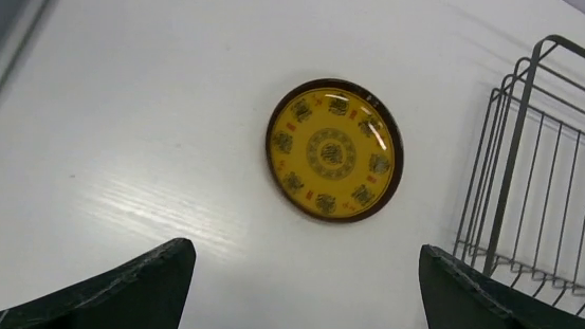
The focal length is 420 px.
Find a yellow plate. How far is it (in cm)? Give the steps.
Pixel: (333, 138)
Opposite edges: (334, 79), (334, 221)
Size in pixels = 221 - 79 = 142 px
Real size ~ 14.8 cm
Depth = focal length * real size / size in pixels = 420 * 14.8 / 142 = 43.8 cm
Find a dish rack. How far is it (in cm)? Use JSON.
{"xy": [549, 219], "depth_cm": 51.6}
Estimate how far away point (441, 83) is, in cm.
49.3
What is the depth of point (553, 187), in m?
0.523
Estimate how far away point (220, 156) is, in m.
0.410
